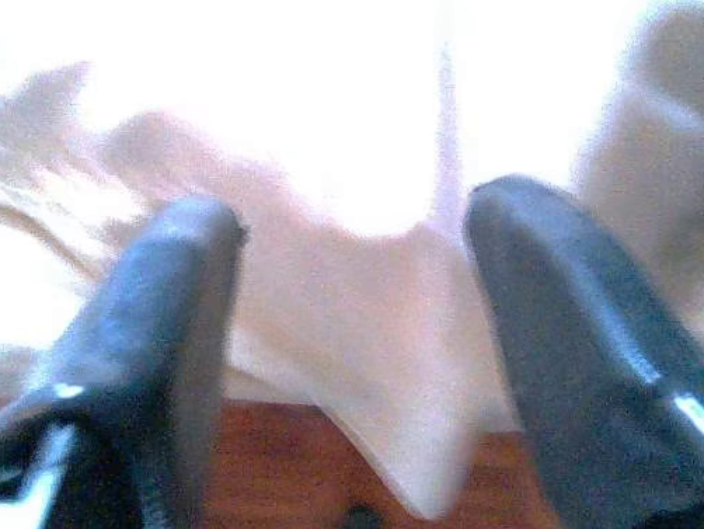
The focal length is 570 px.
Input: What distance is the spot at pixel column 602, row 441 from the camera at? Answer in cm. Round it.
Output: 6 cm
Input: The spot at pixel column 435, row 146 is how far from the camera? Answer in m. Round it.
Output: 0.14 m
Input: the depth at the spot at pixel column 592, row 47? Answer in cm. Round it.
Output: 13 cm
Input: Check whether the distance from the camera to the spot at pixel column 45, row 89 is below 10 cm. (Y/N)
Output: N
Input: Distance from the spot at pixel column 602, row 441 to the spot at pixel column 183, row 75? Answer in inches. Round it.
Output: 5 in
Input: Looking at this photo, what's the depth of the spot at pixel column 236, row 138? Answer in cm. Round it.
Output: 15 cm
